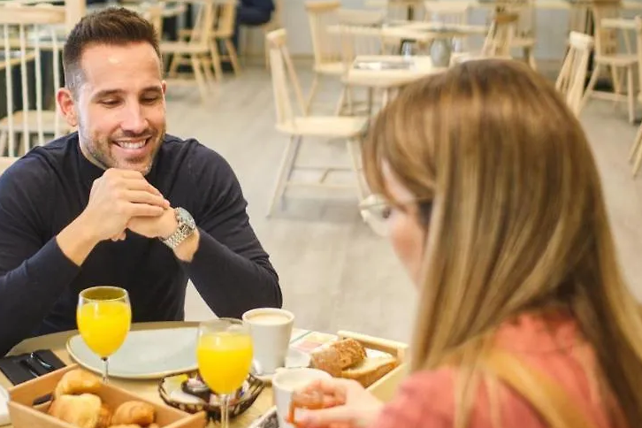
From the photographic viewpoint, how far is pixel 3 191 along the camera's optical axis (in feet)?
6.37

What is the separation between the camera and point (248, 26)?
11.4 meters

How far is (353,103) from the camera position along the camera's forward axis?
29.0 ft

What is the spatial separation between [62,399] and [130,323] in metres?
0.36

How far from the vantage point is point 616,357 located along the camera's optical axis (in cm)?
102

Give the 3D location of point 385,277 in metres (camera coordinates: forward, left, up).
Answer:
(4.65, -0.29, -0.28)

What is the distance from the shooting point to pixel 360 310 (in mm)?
4208

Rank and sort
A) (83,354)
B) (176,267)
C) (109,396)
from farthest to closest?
(176,267) > (83,354) > (109,396)

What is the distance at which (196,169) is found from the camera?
211 cm

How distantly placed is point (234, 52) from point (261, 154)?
451 centimetres

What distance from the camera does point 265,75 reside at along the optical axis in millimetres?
10802

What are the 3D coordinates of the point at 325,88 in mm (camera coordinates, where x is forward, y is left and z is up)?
(10071, -45, 1211)

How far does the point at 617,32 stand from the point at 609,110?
2.37 m

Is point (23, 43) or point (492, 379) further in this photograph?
point (23, 43)

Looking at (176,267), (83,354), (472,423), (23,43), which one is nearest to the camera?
(472,423)

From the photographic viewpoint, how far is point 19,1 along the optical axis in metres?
3.64

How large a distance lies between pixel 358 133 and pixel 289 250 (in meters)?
0.95

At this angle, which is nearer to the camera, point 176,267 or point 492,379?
point 492,379

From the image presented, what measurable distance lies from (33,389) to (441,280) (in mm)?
673

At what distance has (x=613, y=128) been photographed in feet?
26.8

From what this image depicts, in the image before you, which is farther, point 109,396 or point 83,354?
point 83,354

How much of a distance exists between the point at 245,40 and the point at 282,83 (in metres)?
6.32

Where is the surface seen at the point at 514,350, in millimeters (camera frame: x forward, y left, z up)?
(1001, -181, -128)
